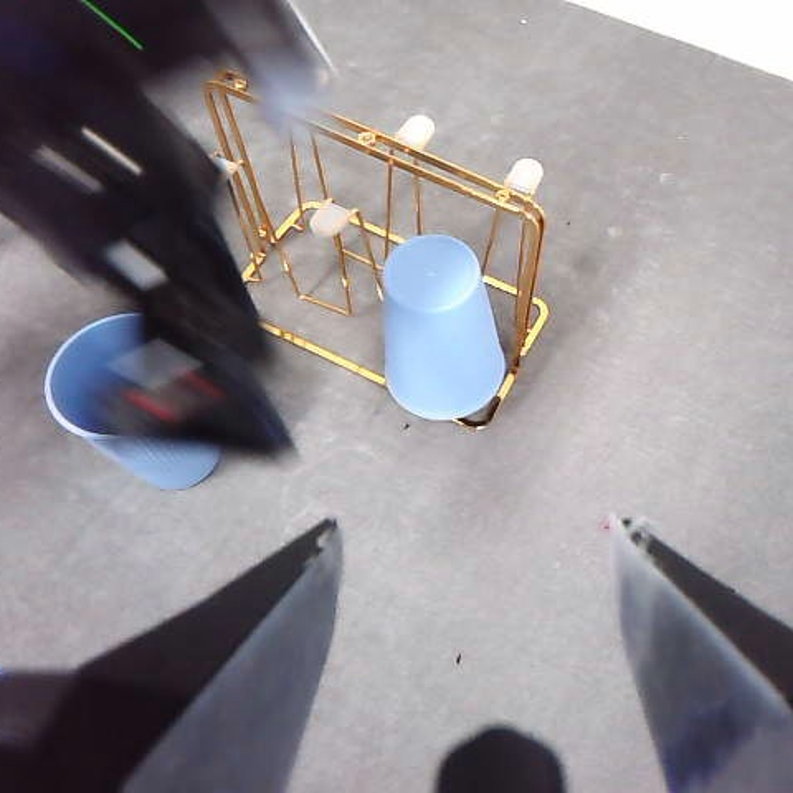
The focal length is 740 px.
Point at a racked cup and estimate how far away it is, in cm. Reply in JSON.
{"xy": [438, 332], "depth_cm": 41.8}
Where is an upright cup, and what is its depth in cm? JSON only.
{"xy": [156, 460], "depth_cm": 44.8}
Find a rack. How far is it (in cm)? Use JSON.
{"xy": [417, 129], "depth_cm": 49.6}
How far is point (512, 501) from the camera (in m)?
0.512
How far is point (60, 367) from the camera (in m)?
0.423
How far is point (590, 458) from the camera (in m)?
0.532
